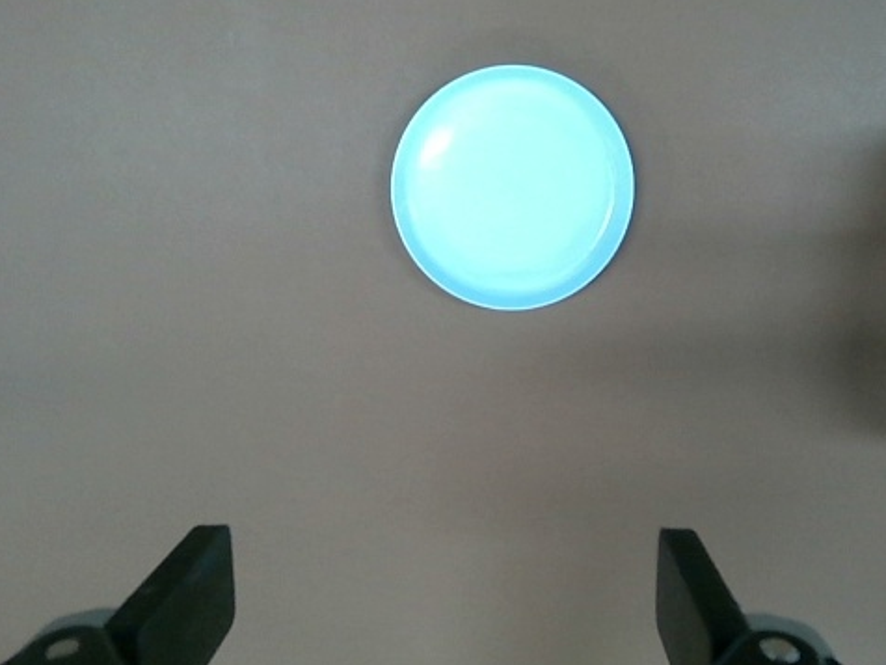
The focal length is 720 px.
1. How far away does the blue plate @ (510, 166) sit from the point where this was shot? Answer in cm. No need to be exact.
56 centimeters.
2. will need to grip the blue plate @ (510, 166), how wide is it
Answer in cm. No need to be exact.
19 centimeters.
